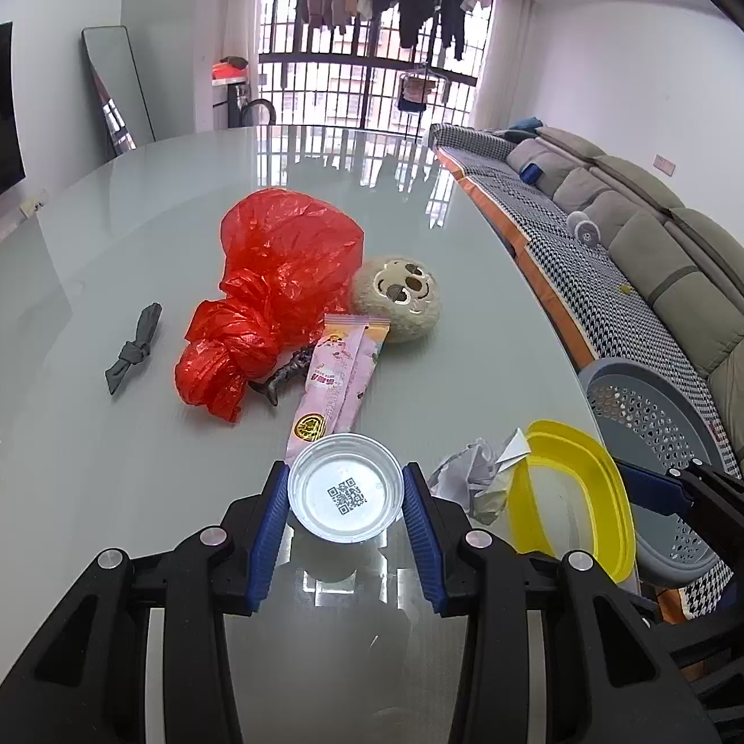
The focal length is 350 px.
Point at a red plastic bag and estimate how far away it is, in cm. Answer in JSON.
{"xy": [277, 285], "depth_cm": 19.9}
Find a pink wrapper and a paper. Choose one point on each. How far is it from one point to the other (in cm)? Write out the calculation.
Pink wrapper: at (339, 377), depth ≈ 18.1 cm
Paper: at (471, 475), depth ≈ 11.9 cm
Offset across the image ≈ 6.1 cm
Depth offset = 18.1 − 11.9 = 6.2 cm
Total distance = √(offset across the image² + depth offset²) = √(6.1² + 6.2²) = 8.7 cm
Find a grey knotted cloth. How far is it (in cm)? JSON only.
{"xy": [134, 349], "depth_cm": 20.0}
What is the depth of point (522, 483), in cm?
10.9
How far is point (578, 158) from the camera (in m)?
1.576
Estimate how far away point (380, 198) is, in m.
0.438
